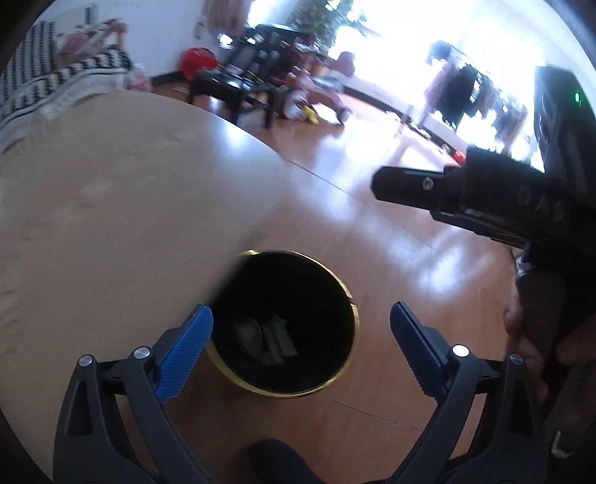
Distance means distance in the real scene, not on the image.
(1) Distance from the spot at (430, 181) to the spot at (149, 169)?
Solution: 22.1 cm.
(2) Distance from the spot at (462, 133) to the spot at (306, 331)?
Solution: 329.9 cm.
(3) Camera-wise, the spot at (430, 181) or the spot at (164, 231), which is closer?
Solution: The spot at (430, 181).
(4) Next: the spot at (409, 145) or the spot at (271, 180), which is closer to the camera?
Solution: The spot at (271, 180).
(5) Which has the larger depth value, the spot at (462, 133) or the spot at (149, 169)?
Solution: The spot at (462, 133).
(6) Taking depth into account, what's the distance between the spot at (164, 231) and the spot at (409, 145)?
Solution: 245.3 cm.
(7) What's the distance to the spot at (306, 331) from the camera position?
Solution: 50.3 cm.
